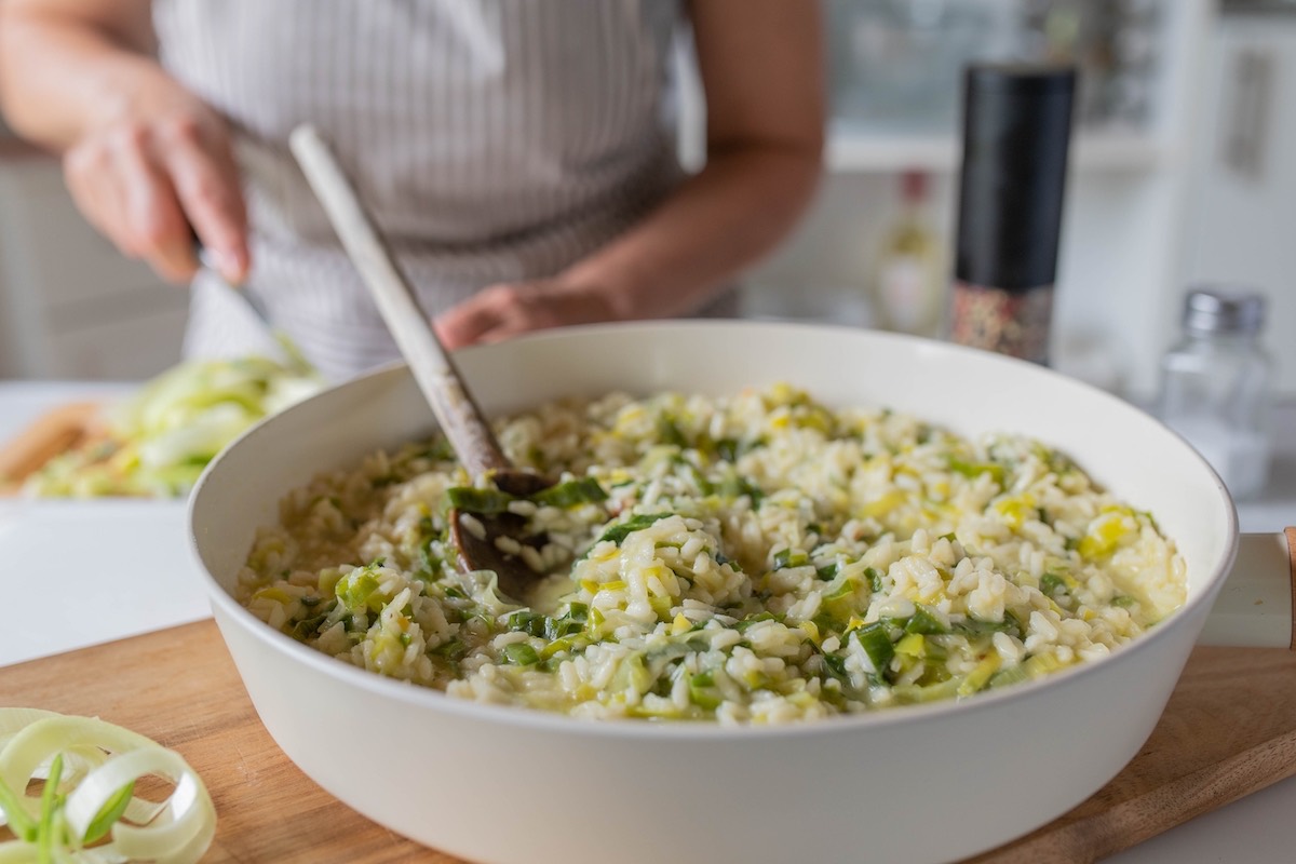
1. Can you estimate how wide the black pepper grinder located at 1011,206 actually is?
[A] 2 cm [B] 5 cm [C] 7 cm [D] 3 cm
B
2. How wide does the hand have to open to take the glass salt shaker located at 1223,387?
[A] 5 cm [B] 3 cm [C] 10 cm
A
3. Depth reading at the wooden spoon located at 426,369?
[A] 43 cm [B] 13 cm [C] 24 cm [D] 77 cm
D
4. how long is the glass salt shaker located at 1223,387
[A] 5 cm [B] 10 cm
B
5. If you stretched a string from the glass salt shaker located at 1223,387 straight to the wooden spoon located at 426,369, how long would it be?
[A] 40 cm [B] 28 cm
A
6. Estimate how far from the lens the glass salt shaker located at 1223,387 is.
[A] 591 cm [B] 91 cm [C] 317 cm [D] 170 cm
B
